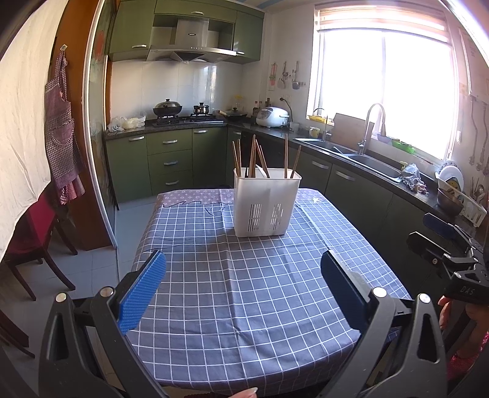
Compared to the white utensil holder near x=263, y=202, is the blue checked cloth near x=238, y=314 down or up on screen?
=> down
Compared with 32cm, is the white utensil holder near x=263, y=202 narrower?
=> yep
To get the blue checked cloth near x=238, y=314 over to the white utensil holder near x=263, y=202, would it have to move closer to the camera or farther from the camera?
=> farther
